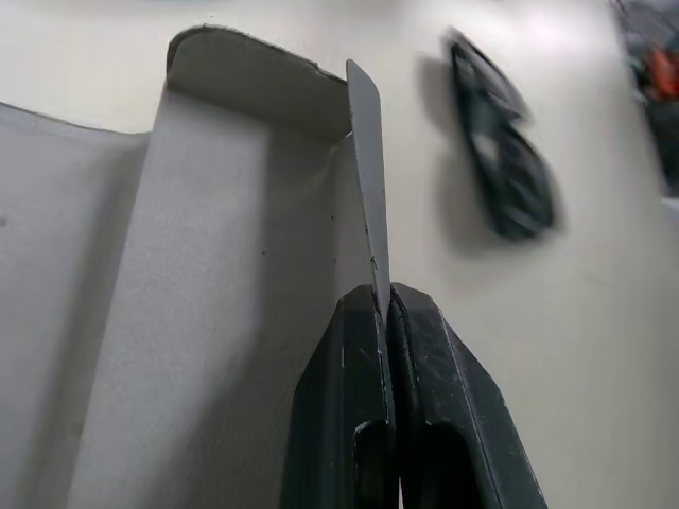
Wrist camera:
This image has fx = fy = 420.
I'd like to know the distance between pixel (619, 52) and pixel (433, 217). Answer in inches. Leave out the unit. 10.3
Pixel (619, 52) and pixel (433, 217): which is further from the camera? pixel (619, 52)
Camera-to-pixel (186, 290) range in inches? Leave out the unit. 4.0
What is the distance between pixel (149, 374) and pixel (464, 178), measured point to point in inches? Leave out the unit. 6.6
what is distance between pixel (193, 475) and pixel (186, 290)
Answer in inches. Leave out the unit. 1.7
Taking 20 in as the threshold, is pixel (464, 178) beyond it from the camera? nope
